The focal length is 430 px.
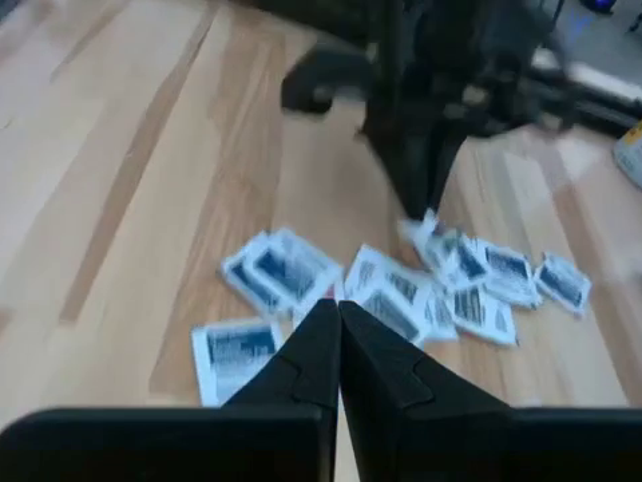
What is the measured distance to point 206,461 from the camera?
3.6 centimetres

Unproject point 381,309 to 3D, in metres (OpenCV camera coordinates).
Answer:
(0.038, 0.044, 0.279)

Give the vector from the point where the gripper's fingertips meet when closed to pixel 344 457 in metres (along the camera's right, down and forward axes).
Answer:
(0.008, 0.091, 0.112)

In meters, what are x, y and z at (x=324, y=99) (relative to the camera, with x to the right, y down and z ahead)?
(0.002, -0.092, 0.283)

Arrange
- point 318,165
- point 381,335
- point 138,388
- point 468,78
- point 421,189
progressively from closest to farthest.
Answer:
1. point 381,335
2. point 138,388
3. point 468,78
4. point 421,189
5. point 318,165

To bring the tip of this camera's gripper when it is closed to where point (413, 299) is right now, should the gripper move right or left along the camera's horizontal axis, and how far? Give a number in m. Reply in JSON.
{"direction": "right", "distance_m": 0.057}

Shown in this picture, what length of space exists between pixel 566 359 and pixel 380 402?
0.963 ft

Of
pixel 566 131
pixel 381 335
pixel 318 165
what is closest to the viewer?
pixel 381 335

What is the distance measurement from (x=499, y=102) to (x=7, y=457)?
1.044 feet

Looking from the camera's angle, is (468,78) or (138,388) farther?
(468,78)

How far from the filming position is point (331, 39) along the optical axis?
47.2 centimetres

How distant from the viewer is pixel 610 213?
43.9 centimetres

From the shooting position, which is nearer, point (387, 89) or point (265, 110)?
point (387, 89)

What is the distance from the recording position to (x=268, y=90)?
0.383m

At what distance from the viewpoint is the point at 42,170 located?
10.27 inches

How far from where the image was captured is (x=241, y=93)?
14.49 inches

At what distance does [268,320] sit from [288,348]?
178 mm

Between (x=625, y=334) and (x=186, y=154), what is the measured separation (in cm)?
35.7

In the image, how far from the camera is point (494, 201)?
391 mm

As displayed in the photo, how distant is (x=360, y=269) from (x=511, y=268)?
0.130 m

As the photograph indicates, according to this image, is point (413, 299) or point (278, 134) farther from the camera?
point (278, 134)

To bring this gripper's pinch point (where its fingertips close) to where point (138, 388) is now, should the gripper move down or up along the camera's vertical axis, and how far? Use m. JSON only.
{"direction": "down", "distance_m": 0.054}

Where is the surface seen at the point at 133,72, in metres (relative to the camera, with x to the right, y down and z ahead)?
(-0.151, -0.135, 0.340)

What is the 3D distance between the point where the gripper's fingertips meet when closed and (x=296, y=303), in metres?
0.155

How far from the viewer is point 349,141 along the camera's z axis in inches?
14.81

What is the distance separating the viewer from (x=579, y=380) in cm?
30.2

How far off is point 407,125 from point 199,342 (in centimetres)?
18.7
